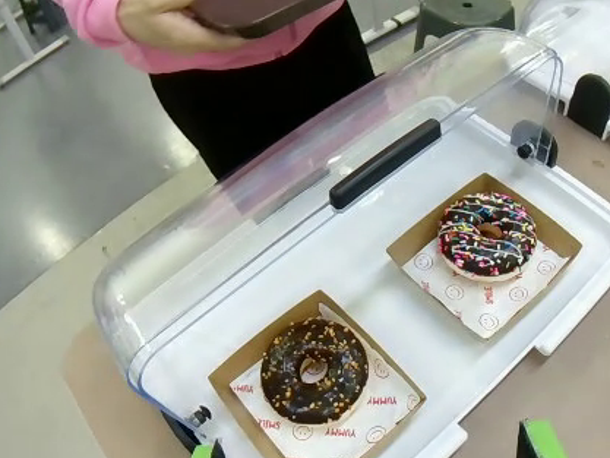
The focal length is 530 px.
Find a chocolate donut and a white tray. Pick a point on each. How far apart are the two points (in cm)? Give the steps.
Chocolate donut: pixel (318, 340), depth ~ 44.3 cm
White tray: pixel (334, 253), depth ~ 52.8 cm
Offset in the image plane ~ 7.8 cm
Depth offset = 52.8 - 44.3 = 8.5 cm
Straight-line distance = sqrt(offset in the image plane**2 + depth offset**2) = sqrt(7.8**2 + 8.5**2) = 11.5 cm
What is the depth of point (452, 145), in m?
0.58
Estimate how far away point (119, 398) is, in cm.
47.1
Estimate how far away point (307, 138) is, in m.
0.37
